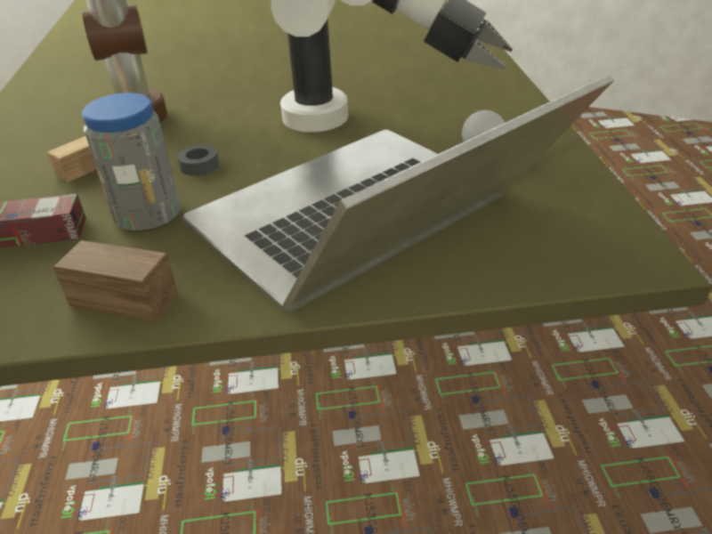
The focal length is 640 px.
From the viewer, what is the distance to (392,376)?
172.1 cm

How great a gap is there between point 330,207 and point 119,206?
0.24 m

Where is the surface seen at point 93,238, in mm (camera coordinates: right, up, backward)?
(-312, 33, -759)

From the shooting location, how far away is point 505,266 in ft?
2.25

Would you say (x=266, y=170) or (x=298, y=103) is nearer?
(x=266, y=170)

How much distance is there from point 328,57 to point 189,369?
3.656 feet

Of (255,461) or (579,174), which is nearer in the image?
(579,174)

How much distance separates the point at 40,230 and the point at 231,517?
900mm

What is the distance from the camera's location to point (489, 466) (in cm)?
148.7

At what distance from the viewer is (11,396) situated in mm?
1722

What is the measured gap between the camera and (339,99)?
962 millimetres

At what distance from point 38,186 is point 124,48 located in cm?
23.4

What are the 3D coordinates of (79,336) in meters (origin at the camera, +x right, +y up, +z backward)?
(-0.270, -0.068, -0.627)

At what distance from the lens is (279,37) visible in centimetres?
130.1

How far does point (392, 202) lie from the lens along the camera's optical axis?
51.8 cm

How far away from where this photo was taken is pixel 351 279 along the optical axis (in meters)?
0.68

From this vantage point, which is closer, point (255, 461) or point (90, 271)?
point (90, 271)
